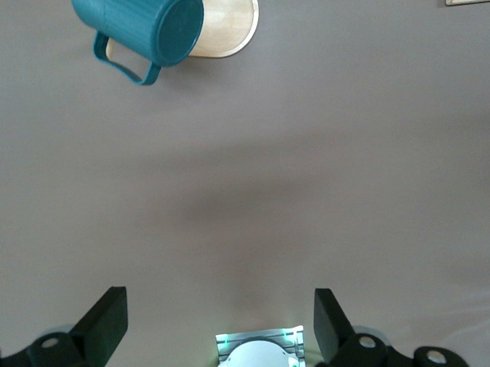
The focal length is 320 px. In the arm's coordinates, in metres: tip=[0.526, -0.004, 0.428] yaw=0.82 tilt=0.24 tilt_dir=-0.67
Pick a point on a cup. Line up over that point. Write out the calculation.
Cup: pixel (150, 12)
Where the gripper would land: (232, 132)
Gap right in the image ≈ -0.060 m
Gap up in the image ≈ 0.156 m
Image right, in the arm's axes = (cos(yaw), sin(yaw)) = (cos(0.82), sin(0.82)) = (0.682, 0.731)
Image up, in the arm's axes = (-sin(yaw), cos(yaw)) = (-0.731, 0.682)
Move = gap right × image right + gap up × image up = -0.060 × (0.682, 0.731) + 0.156 × (-0.731, 0.682) = (-0.155, 0.063) m
New position = tip + move = (0.526, -0.004) + (-0.155, 0.063) = (0.371, 0.059) m
Distance to move = √((-0.155)² + 0.063²) = 0.167 m
Lined up before the move (within 0.02 m)? 0.167 ≥ 0.02, so no
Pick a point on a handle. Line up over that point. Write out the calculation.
Handle: pixel (101, 38)
Where the gripper would land: (232, 132)
Gap right in the image ≈ -0.130 m
Gap up in the image ≈ 0.142 m
Image right, in the arm's axes = (cos(yaw), sin(yaw)) = (cos(0.82), sin(0.82)) = (0.682, 0.731)
Image up, in the arm's axes = (-sin(yaw), cos(yaw)) = (-0.731, 0.682)
Move = gap right × image right + gap up × image up = -0.130 × (0.682, 0.731) + 0.142 × (-0.731, 0.682) = (-0.192, 0.002) m
New position = tip + move = (0.526, -0.004) + (-0.192, 0.002) = (0.334, -0.002) m
Distance to move = √((-0.192)² + 0.002²) = 0.192 m
Lined up before the move (within 0.02 m)? 0.192 ≥ 0.02, so no
